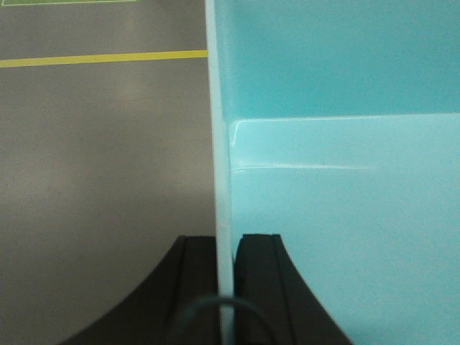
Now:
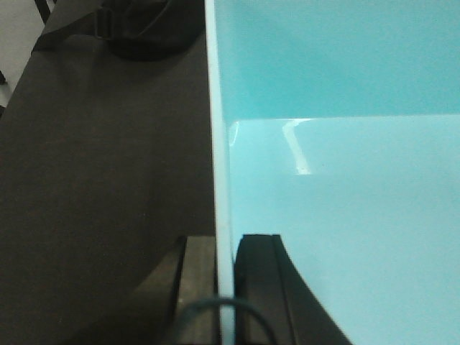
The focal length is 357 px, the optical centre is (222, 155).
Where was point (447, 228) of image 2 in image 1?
[448, 220]
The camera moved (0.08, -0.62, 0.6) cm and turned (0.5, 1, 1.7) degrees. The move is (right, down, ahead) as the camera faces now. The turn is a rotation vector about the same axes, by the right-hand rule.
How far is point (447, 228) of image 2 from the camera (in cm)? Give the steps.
Same point in image 1: (448, 220)
Lens distortion: small
Corrected for the turn = (448, 220) rotated by (-0.5, -1, -1.7) degrees = (442, 216)
Disparity in y = 216 - 228 = -12 px
Pixels from centre = 216 - 155 = 61 px
Depth = (focal length * move down - pixels from centre * move ahead) / disparity = (357 * (-0.62) - 61 * 0.6) / (-12) = (-221.34 - 36.6) / (-12) = -257.94 / (-12) = 21.5 cm
